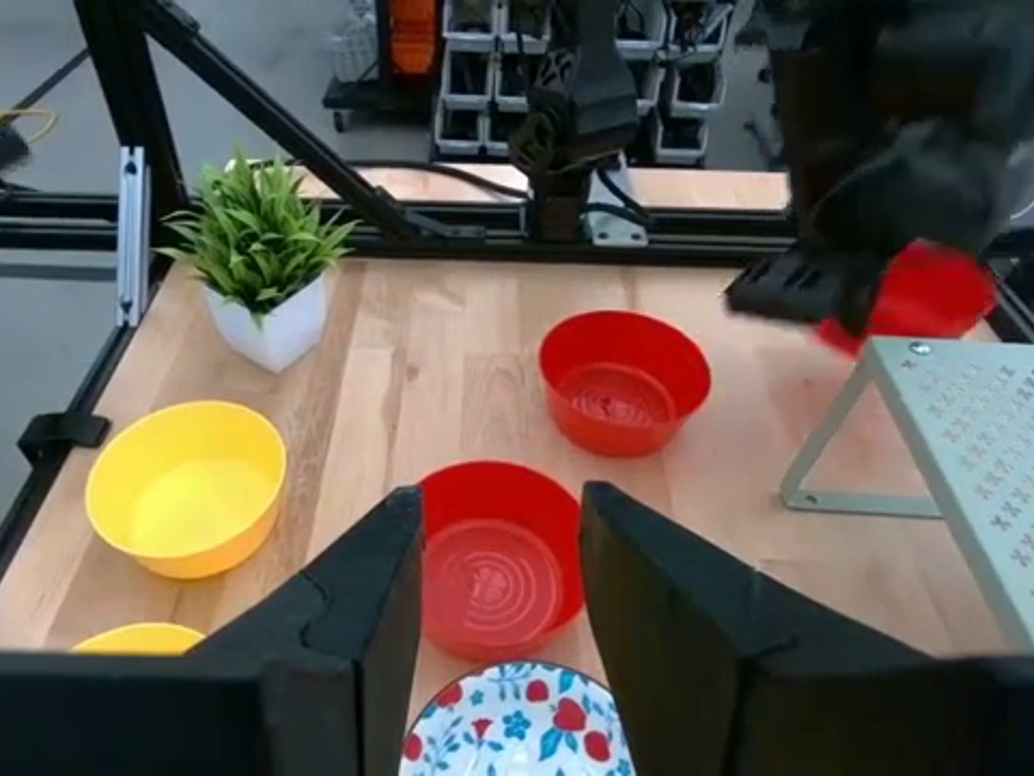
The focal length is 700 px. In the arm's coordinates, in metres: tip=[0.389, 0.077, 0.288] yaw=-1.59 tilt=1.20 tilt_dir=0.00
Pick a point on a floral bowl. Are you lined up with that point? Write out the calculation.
Floral bowl: at (511, 723)
Spot straight below the gripper: below the picture
Error right in the picture: about 0.022 m
Error up in the picture: about 0.076 m
Picture right, in the arm's axes = (cos(yaw), sin(yaw)) = (cos(-1.59), sin(-1.59)) = (-0.019, -1.000)
Picture up, in the arm's axes = (-sin(yaw), cos(yaw)) = (1.000, -0.019)
Move = error right * picture right + error up * picture up = 0.022 * (-0.019, -1.000) + 0.076 * (1.000, -0.019) = (0.076, -0.023) m
Goal = tip + move = (0.389, 0.077) + (0.076, -0.023) = (0.465, 0.054) m
Distance to move = sqrt(0.076^2 + (-0.023)^2) = 0.079 m
Lined up (within 0.02 m)? 0.079 >= 0.02, so no
